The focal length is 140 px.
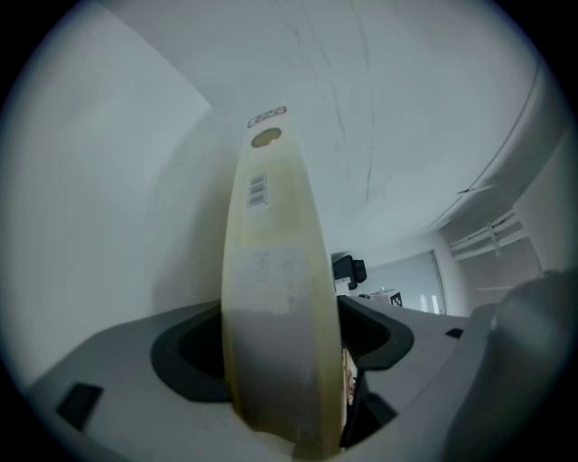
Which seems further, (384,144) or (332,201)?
(332,201)

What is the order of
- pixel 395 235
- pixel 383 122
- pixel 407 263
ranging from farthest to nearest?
pixel 407 263, pixel 395 235, pixel 383 122

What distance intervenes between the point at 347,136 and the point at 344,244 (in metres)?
1.22

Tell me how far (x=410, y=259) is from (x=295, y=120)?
2.33 m

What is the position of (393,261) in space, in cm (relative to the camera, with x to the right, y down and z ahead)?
(156.9, 45.1, 173.3)

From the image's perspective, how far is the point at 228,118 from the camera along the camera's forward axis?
276 millimetres

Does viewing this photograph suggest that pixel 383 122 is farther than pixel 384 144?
No

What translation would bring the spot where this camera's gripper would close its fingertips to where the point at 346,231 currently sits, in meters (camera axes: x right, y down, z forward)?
(0.470, -0.052, 0.972)

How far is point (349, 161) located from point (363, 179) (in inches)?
5.69

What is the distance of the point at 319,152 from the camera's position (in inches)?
16.43

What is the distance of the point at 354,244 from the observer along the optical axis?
1468 mm

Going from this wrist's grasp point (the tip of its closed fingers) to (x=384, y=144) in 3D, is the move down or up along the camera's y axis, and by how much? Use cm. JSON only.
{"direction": "up", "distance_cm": 36.5}

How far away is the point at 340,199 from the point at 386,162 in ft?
0.93

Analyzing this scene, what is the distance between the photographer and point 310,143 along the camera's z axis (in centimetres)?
38.5

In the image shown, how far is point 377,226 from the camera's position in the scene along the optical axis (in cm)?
106.1

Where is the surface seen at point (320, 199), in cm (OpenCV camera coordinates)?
(15.8, -16.0, 67.0)

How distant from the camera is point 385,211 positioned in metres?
0.84

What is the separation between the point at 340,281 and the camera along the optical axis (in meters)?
0.75

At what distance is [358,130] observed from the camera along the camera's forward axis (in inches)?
13.37

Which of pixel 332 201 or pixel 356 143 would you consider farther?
pixel 332 201

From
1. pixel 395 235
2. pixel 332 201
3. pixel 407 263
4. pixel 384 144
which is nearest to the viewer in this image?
pixel 384 144

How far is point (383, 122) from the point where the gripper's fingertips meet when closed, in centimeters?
52.3

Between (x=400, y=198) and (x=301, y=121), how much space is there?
0.77 metres

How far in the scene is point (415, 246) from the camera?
63.18 inches

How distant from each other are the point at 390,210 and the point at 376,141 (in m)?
0.64

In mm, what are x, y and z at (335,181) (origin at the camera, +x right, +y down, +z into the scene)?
(202, -215, 554)
